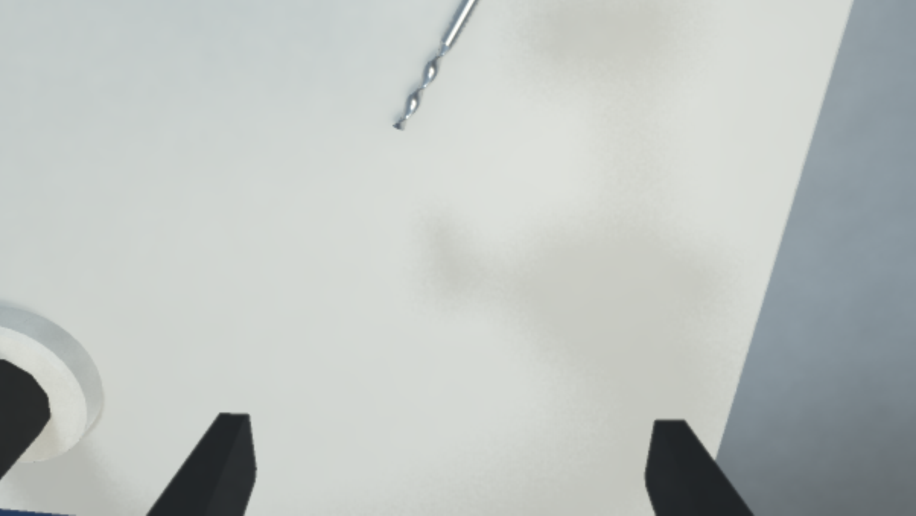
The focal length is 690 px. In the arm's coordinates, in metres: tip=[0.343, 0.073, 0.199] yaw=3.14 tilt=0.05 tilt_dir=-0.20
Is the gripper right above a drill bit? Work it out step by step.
Drill bit: pixel (448, 41)
Where the gripper would land: (469, 143)
Gap right in the image ≈ -0.010 m
Gap up in the image ≈ 0.046 m
Image right, in the arm's axes = (cos(yaw), sin(yaw)) = (cos(3.14), sin(3.14)) = (-1.000, 0.002)
Image up, in the arm's axes = (-sin(yaw), cos(yaw)) = (-0.002, -1.000)
Move = gap right × image right + gap up × image up = -0.010 × (-1.000, 0.002) + 0.046 × (-0.002, -1.000) = (0.010, -0.046) m
New position = tip + move = (0.343, 0.073) + (0.010, -0.046) = (0.353, 0.027) m
Distance to move = √(0.010² + (-0.046)²) = 0.047 m
Lined up (within 0.02 m)? 0.047 ≥ 0.02, so no
